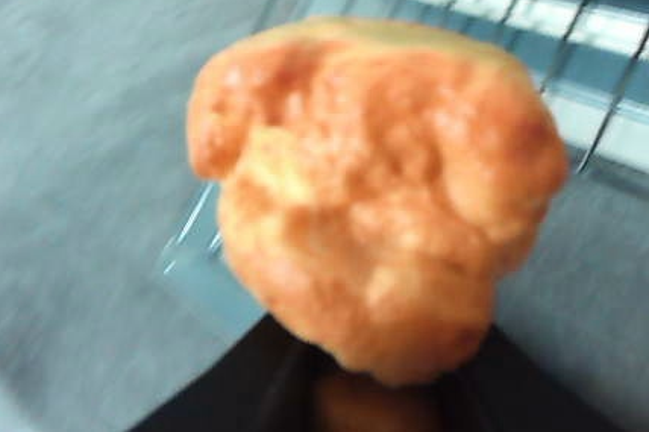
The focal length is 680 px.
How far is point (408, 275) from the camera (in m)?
0.079
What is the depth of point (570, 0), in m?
0.276
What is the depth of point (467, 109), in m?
0.082
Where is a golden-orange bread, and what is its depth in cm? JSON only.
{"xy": [385, 155], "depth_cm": 8.1}
